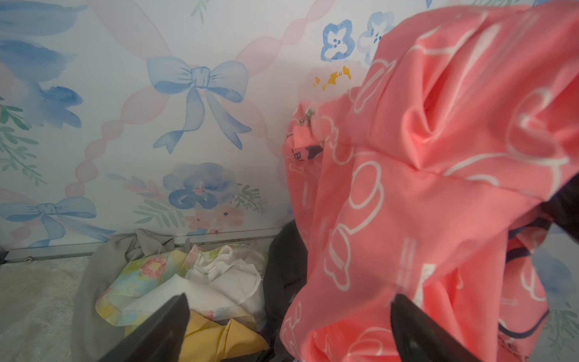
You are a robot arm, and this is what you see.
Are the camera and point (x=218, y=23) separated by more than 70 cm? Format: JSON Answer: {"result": false}
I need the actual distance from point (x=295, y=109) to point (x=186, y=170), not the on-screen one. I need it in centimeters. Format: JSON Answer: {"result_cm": 24.7}
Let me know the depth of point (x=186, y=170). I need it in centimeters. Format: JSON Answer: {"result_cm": 43.0}
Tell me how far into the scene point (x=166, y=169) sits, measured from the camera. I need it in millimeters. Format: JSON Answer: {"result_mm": 416}
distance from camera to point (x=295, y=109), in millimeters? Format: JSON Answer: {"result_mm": 410}
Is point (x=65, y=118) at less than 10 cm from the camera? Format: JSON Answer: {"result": false}
